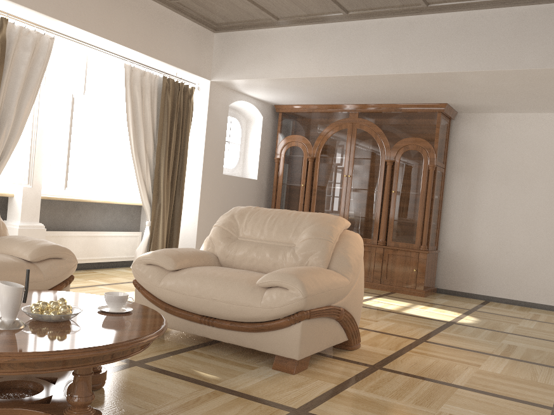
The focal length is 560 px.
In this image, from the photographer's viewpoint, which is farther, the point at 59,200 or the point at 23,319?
the point at 59,200

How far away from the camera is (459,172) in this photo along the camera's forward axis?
279 inches

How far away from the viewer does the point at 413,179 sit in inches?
268

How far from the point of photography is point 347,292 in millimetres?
3565

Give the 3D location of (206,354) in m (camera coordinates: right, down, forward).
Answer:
(-0.42, 0.87, 3.32)

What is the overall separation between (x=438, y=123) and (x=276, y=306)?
172 inches

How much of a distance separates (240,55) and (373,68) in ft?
5.32

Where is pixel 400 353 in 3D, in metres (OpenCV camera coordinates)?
(0.84, 0.99, 3.79)

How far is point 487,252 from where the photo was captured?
688cm

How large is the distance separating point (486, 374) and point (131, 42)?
4.30 meters

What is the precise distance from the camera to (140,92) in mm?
5861

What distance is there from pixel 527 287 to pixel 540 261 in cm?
34

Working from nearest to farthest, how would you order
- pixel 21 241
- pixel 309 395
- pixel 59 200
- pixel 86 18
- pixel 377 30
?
1. pixel 309 395
2. pixel 21 241
3. pixel 86 18
4. pixel 377 30
5. pixel 59 200

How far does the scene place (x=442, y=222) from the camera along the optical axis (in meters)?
7.17

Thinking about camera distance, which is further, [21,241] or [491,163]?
[491,163]

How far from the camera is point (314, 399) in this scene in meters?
2.71

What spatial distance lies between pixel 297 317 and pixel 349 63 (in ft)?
11.3

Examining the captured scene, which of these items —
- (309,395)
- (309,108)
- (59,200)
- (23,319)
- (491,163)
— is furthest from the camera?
(309,108)

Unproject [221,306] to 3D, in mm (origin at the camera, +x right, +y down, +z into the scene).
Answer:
(-326, 585, 3290)

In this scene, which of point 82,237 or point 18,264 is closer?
point 18,264

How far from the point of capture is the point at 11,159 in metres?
5.29

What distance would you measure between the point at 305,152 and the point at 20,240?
4.59m

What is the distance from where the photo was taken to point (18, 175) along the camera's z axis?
206 inches
